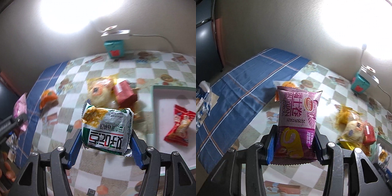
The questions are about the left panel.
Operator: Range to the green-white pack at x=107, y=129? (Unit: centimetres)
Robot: 10.0 cm
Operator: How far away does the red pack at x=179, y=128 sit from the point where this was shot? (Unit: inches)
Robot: 5.3 in
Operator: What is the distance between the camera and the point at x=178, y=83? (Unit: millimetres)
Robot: 231 mm
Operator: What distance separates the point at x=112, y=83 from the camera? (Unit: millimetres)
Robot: 247 mm
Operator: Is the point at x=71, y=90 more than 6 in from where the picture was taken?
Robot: yes
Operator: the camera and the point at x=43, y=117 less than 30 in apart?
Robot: yes
